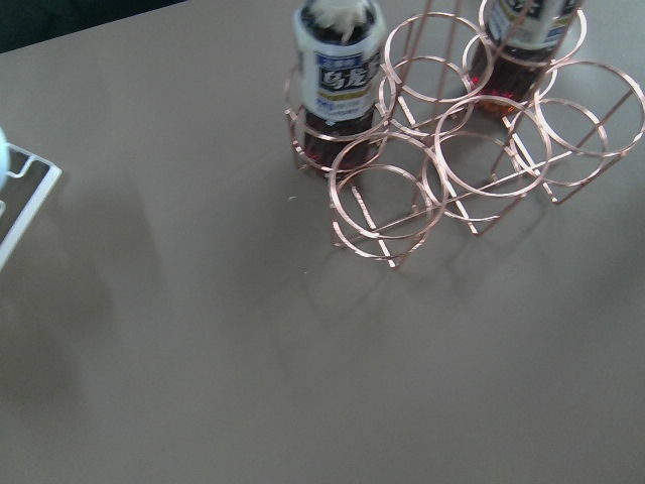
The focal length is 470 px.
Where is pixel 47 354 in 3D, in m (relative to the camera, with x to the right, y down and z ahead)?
(-0.240, 0.096, 0.408)

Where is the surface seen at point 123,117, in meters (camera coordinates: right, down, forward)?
(-0.203, -0.129, 0.476)

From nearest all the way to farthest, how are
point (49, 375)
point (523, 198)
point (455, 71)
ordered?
1. point (49, 375)
2. point (523, 198)
3. point (455, 71)

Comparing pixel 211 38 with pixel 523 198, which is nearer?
pixel 523 198

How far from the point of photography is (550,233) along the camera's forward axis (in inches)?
17.67

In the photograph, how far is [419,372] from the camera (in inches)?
16.13

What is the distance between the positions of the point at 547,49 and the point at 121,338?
0.443 m

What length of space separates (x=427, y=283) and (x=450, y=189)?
0.320 feet

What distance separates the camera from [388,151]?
47.1cm

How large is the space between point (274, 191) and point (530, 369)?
0.933 ft

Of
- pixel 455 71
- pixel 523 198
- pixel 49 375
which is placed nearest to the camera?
pixel 49 375

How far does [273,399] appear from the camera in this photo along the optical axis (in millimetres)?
401

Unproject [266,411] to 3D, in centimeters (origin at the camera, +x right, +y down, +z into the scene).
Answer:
(-4.8, 14.2, 39.8)

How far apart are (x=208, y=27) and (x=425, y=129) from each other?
260 millimetres

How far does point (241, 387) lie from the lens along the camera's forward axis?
403 millimetres

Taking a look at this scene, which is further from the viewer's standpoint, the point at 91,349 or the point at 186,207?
the point at 186,207

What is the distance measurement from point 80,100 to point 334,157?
275mm

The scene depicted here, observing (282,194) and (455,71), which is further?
(455,71)

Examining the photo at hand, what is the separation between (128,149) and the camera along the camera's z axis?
0.466 metres

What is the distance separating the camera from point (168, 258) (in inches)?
17.11

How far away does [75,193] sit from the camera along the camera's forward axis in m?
0.452

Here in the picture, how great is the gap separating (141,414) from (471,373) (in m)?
0.285

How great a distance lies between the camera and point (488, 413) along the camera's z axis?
0.401 m
